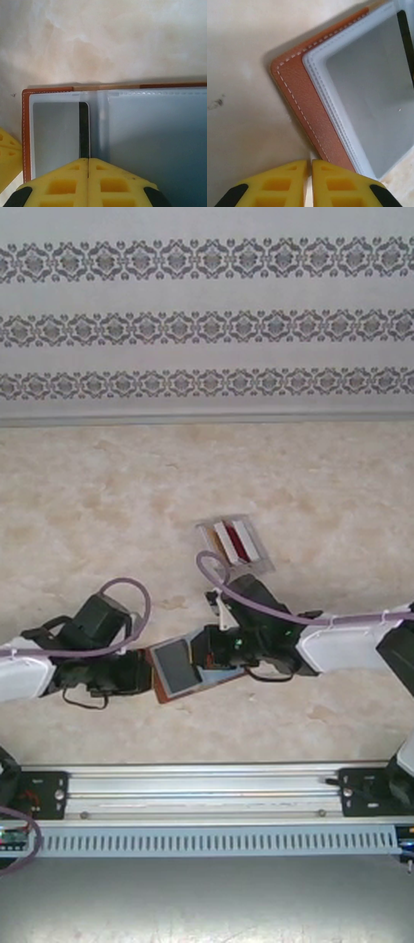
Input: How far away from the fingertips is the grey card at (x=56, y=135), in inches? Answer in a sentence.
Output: Right now, the grey card at (x=56, y=135) is 1.3 inches from the gripper tips.
